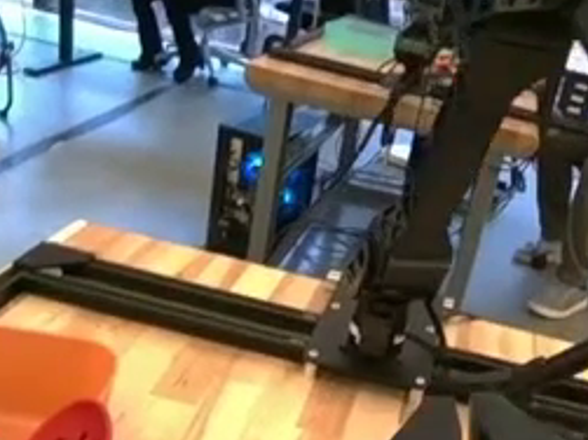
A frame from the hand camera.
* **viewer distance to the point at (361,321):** 743 millimetres
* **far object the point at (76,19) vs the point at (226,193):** the point at (76,19)
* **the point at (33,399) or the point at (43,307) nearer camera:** the point at (33,399)
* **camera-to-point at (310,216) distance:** 2791 millimetres
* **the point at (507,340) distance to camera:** 860 millimetres
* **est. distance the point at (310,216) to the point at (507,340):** 1945 millimetres
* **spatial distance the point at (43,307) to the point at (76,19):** 4589 millimetres
